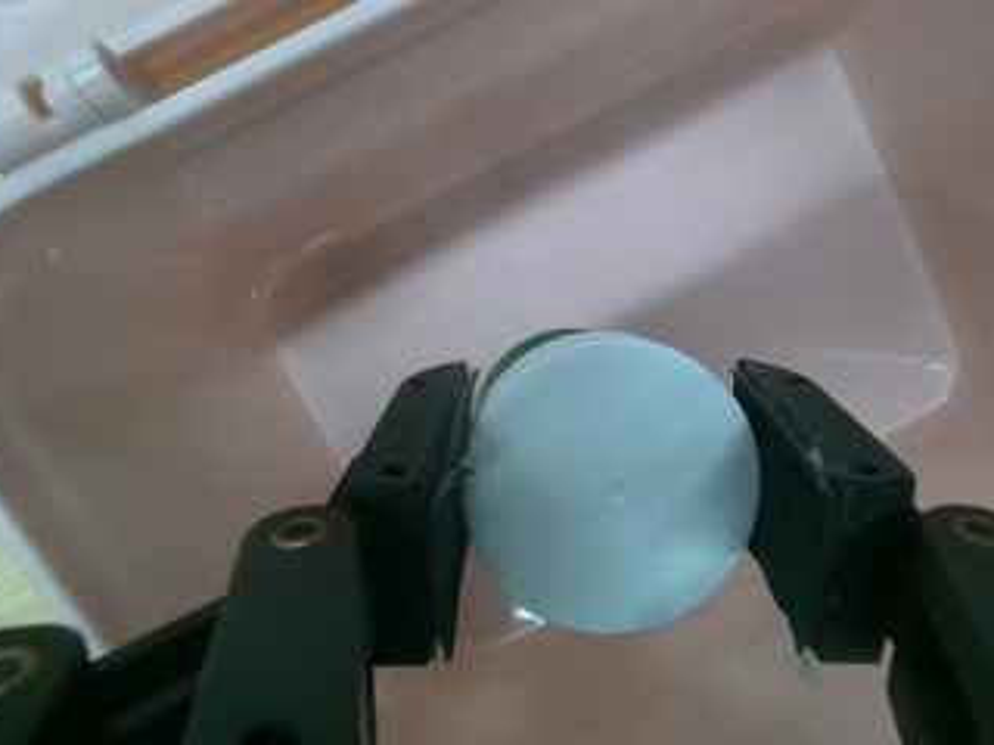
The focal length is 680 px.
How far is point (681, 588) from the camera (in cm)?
9.2
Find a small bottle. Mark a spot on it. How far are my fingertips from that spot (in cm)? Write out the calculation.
Where the fingertips would meet: at (595, 417), depth ≈ 11.4 cm
Small bottle: at (610, 479), depth ≈ 9.0 cm
Forward = object depth - fingertip depth = 9.0 - 11.4 = -2.4 cm
Right of the fingertips ≈ 0.0 cm
Down from the fingertips ≈ 0.7 cm
Distance = sqrt(forward^2 + right^2 + down^2) = sqrt((-2.4)^2 + 0.0^2 + 0.7^2) = 2.5 cm
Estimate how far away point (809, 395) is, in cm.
9.2
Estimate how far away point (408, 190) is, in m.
0.207
